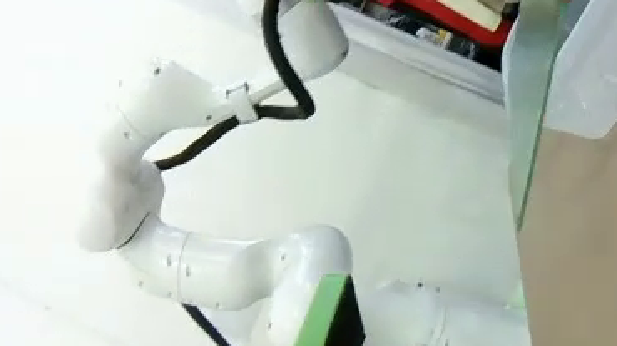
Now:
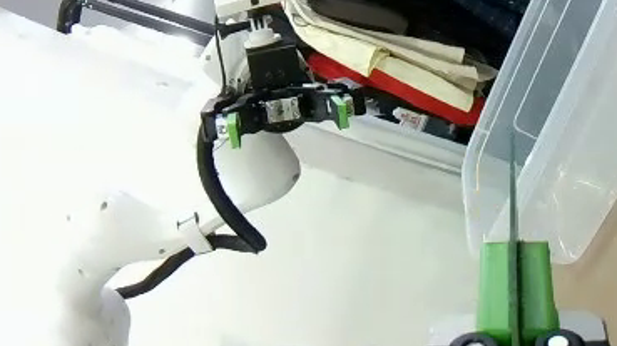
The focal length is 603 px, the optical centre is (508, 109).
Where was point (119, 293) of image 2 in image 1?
[156, 165]
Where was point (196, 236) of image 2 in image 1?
[244, 104]
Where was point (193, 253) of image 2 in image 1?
[238, 122]
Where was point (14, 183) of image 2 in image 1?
[41, 78]
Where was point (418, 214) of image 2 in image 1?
[438, 126]
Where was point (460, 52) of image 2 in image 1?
out of view
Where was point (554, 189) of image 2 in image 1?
[590, 64]
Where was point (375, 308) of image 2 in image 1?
[388, 215]
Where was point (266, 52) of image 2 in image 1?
out of view
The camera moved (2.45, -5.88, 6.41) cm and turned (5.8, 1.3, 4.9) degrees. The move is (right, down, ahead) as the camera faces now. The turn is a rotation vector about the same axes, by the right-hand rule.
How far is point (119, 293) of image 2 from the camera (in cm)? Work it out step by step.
In image 1: (156, 165)
Lens distortion: too large to triangulate
Depth ~ 75.2 cm
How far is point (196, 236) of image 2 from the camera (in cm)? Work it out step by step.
In image 1: (244, 104)
Lens distortion: too large to triangulate
Depth ~ 68.5 cm
